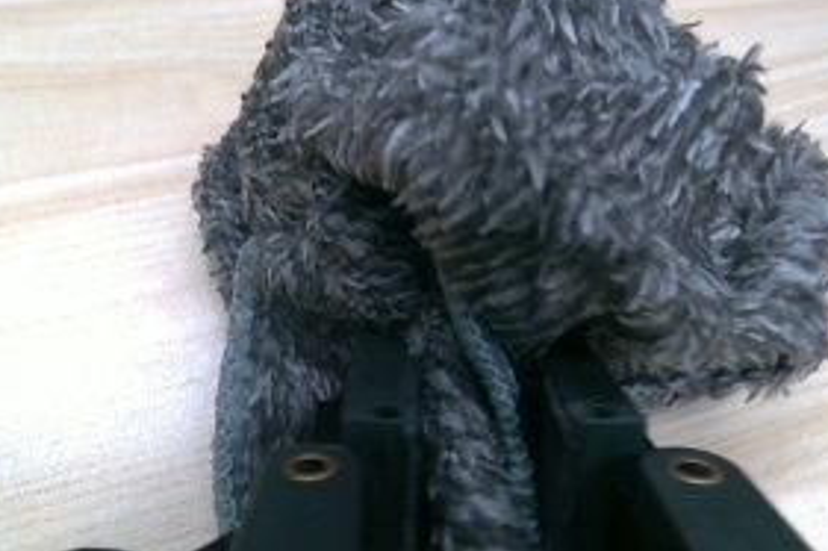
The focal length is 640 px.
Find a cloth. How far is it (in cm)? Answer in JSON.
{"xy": [502, 172], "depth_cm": 7.7}
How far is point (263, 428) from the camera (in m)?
0.095
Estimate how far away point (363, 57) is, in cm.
8.8
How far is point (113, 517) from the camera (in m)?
0.107
